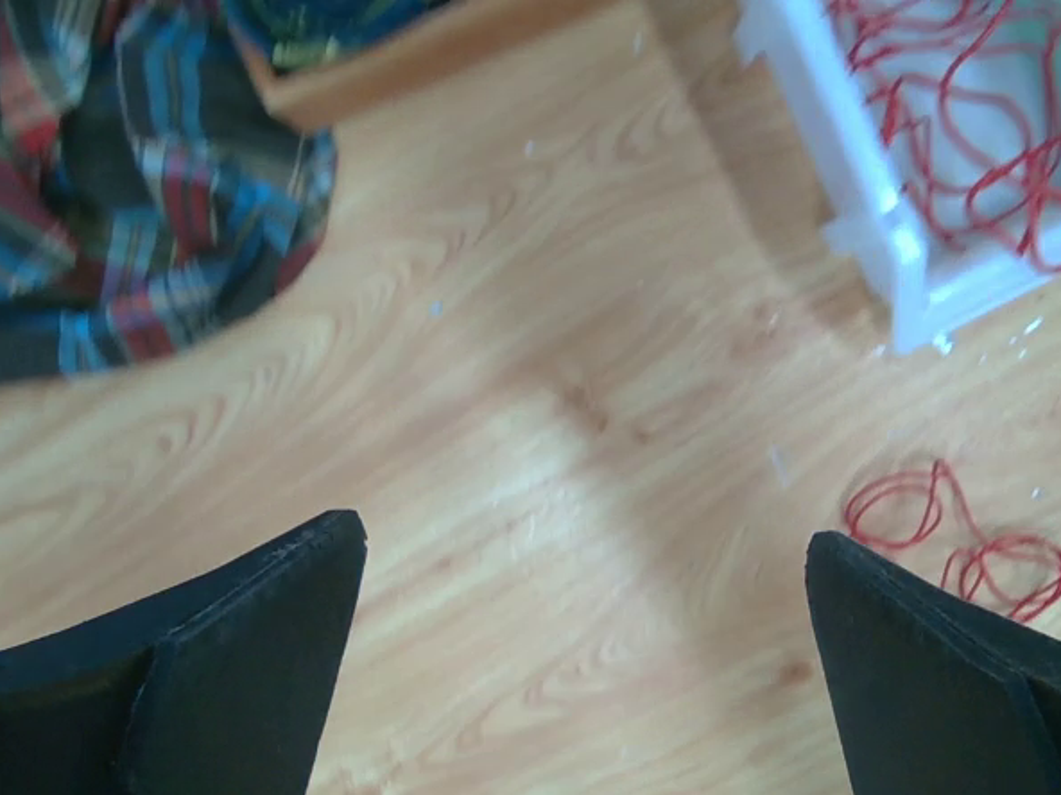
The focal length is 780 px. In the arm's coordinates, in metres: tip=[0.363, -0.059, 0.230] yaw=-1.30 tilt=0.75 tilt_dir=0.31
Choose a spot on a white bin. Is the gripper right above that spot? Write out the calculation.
White bin: pixel (943, 285)
Going straight down, the gripper lands at: (605, 421)
Error right in the image ~ 0.135 m
Error up in the image ~ 0.061 m
Image right, in the arm's axes = (cos(yaw), sin(yaw)) = (cos(-1.30), sin(-1.30)) = (0.267, -0.964)
Image up, in the arm's axes = (-sin(yaw), cos(yaw)) = (0.964, 0.267)
Move = error right * image right + error up * image up = 0.135 * (0.267, -0.964) + 0.061 * (0.964, 0.267) = (0.095, -0.114) m
Target = tip + move = (0.363, -0.059) + (0.095, -0.114) = (0.458, -0.173) m
Length of the move = sqrt(0.095**2 + (-0.114)**2) = 0.148 m
Lined up (within 0.02 m)? 0.148 >= 0.02, so no
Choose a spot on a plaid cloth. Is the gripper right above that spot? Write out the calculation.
Plaid cloth: pixel (72, 197)
Going straight down, the gripper lands at: (605, 421)
Error right in the image ~ -0.233 m
Error up in the image ~ 0.097 m
Image right, in the arm's axes = (cos(yaw), sin(yaw)) = (cos(-1.30), sin(-1.30)) = (0.267, -0.964)
Image up, in the arm's axes = (-sin(yaw), cos(yaw)) = (0.964, 0.267)
Move = error right * image right + error up * image up = -0.233 * (0.267, -0.964) + 0.097 * (0.964, 0.267) = (0.031, 0.251) m
Target = tip + move = (0.363, -0.059) + (0.031, 0.251) = (0.394, 0.192) m
Length of the move = sqrt(0.031**2 + 0.251**2) = 0.253 m
Lined up (within 0.02 m)? 0.253 >= 0.02, so no
